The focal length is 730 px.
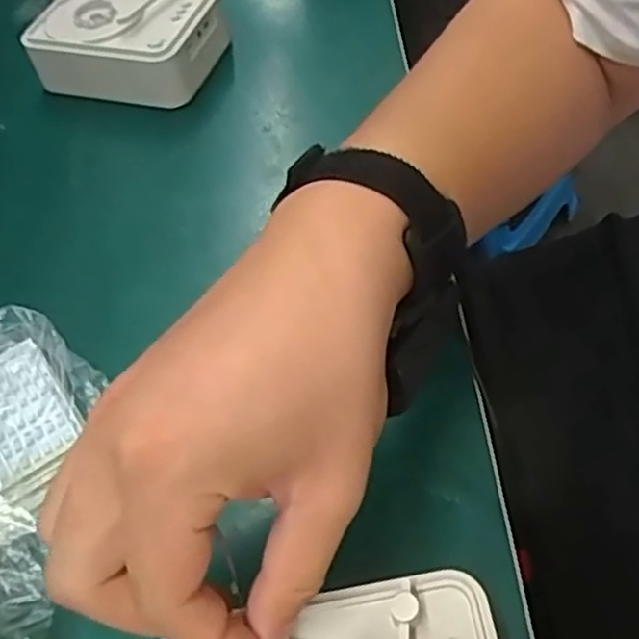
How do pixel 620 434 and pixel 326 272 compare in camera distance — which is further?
pixel 620 434

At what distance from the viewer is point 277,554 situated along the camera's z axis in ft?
0.82

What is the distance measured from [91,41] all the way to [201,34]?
0.08 m

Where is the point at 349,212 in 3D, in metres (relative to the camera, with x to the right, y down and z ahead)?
(0.011, -0.038, 0.259)

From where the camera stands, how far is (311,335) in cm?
23.7

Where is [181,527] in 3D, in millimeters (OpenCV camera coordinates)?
(-40, 60, 219)

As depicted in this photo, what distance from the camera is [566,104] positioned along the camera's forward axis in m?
0.35

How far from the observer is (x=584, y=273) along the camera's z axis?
499 mm

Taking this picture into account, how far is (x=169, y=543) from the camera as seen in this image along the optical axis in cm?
22.0

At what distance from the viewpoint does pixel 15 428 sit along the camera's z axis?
0.38 metres

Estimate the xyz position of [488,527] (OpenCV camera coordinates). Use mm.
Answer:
(78, 95, 335)

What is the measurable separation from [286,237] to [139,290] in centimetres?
22.1

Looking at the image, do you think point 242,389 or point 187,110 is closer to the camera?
point 242,389

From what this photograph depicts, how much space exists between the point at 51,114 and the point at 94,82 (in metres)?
0.04

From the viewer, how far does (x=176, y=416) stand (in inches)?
8.66

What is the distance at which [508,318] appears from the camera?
49.5 cm

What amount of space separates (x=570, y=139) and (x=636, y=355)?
0.579 feet

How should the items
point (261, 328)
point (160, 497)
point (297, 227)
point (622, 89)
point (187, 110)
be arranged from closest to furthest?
1. point (160, 497)
2. point (261, 328)
3. point (297, 227)
4. point (622, 89)
5. point (187, 110)

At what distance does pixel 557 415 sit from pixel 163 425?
1.090 ft

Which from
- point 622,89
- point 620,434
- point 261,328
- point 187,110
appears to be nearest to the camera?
point 261,328

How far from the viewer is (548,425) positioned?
1.573 ft

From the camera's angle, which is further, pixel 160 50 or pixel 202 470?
pixel 160 50

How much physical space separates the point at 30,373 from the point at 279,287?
209 mm
